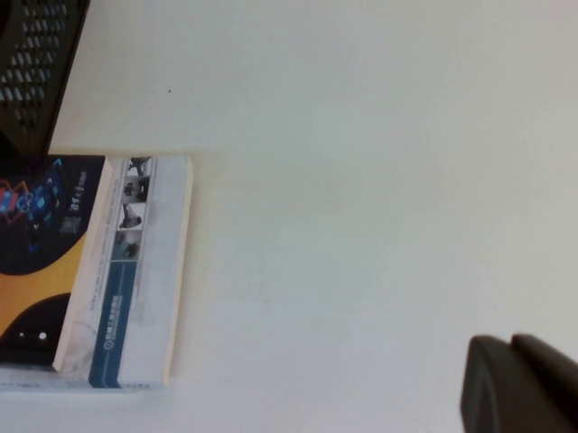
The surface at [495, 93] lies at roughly twenty inches from the camera.
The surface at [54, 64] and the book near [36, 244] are eight inches apart.
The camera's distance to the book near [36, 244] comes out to seventeen inches.
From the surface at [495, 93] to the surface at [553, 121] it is two inches.
